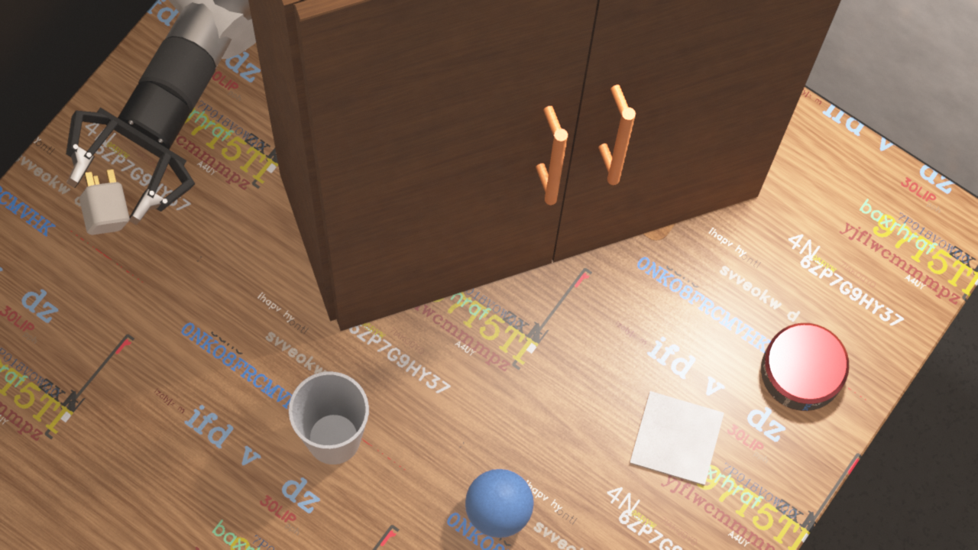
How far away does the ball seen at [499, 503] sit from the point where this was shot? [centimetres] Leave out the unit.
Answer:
190
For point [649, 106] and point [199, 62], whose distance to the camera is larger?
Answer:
point [199, 62]
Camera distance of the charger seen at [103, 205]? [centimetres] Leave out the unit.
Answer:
193
